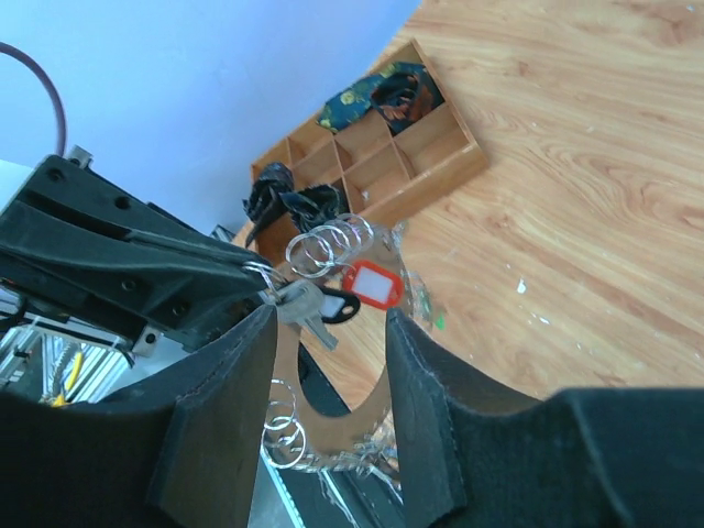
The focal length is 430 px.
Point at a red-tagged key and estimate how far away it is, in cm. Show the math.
Position in the image: (377, 286)
Opposite edges: (364, 302), (382, 267)
Apparent size = sqrt((382 - 364)^2 + (302 - 267)^2) = 39 px
Actual size ≈ 2.0 cm
Depth = focal length * actual size / apparent size = 430 * 2.0 / 39 = 22.1 cm
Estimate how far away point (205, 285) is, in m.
0.21
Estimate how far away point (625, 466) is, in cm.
3.0
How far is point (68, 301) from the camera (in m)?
0.21
